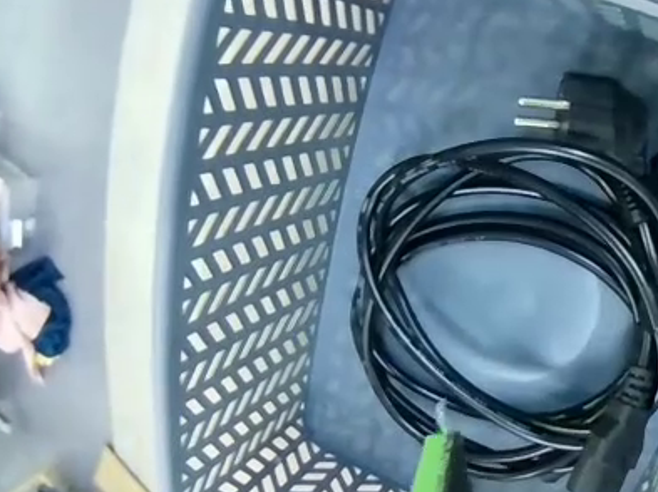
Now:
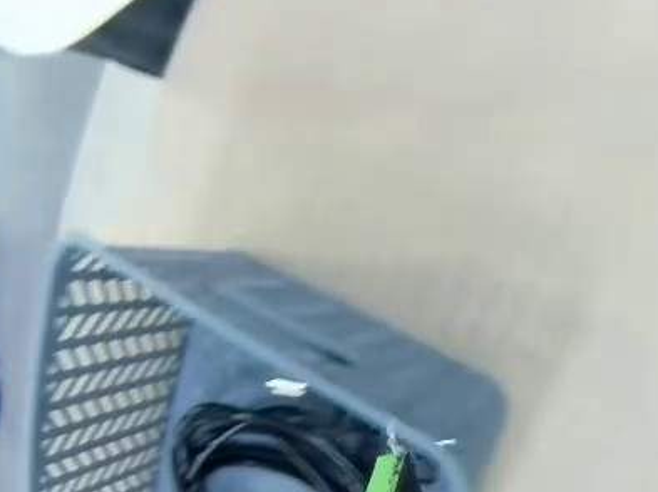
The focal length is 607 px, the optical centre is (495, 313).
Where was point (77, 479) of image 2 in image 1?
[232, 283]
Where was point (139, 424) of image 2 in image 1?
[308, 206]
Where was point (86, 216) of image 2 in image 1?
[143, 105]
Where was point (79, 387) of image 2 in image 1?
[241, 139]
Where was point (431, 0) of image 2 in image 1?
out of view
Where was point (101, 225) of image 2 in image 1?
[160, 110]
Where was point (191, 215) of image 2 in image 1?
out of view
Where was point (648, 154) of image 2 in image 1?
out of view
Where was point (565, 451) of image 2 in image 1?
out of view
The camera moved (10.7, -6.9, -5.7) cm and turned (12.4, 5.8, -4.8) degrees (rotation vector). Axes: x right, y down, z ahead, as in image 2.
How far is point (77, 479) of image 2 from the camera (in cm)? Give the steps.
In image 1: (232, 283)
Lens distortion: too large to triangulate
Depth by eye ≈ 28.9 cm
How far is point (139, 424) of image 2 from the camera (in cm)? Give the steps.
In image 1: (308, 206)
Lens distortion: too large to triangulate
Depth by eye ≈ 33.2 cm
